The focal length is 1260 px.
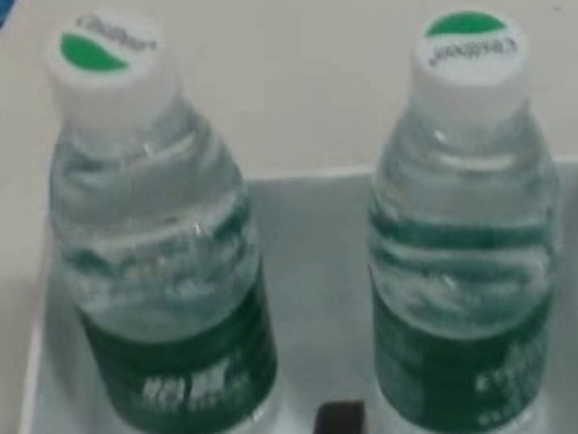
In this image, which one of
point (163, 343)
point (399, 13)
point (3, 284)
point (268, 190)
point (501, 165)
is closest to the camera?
point (501, 165)

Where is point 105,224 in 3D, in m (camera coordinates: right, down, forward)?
(-0.051, 0.002, 0.365)

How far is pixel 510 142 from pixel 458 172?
0.02 m

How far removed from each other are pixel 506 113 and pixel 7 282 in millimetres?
275

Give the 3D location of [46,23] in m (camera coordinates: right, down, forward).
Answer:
(-0.118, -0.095, 0.651)

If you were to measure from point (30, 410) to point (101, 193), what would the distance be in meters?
0.08

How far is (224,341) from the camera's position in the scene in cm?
40.5

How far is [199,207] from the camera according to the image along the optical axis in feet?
1.22

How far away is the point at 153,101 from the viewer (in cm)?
34.1

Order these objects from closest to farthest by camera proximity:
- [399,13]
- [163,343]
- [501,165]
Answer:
1. [501,165]
2. [163,343]
3. [399,13]

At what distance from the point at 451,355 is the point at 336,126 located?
8.40 inches

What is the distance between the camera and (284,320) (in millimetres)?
509

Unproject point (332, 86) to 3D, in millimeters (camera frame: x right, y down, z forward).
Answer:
(21, -62, 608)

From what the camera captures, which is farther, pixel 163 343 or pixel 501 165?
pixel 163 343

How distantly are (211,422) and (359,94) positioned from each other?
0.22 meters

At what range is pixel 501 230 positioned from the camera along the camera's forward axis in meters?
0.36

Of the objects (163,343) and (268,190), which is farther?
(268,190)

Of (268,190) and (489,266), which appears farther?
(268,190)

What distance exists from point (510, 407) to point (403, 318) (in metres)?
0.06

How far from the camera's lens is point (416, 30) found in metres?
0.63

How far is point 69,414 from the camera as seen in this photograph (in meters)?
0.45

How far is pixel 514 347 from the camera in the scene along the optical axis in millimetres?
401

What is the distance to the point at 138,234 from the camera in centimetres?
36.6
